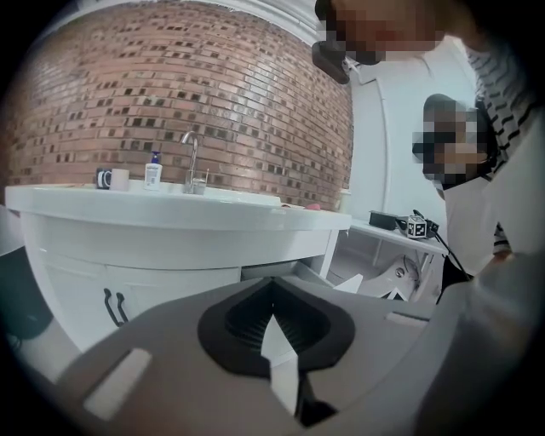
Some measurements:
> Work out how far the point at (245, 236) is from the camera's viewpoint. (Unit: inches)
9.9 in.
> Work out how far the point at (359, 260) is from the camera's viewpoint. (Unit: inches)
39.5 in.
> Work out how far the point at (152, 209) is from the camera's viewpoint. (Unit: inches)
5.7 in.
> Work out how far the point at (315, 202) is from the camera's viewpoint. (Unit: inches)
40.6 in.
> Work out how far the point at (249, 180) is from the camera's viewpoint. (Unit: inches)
28.3 in.
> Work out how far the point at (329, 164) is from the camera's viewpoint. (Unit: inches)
40.9 in.
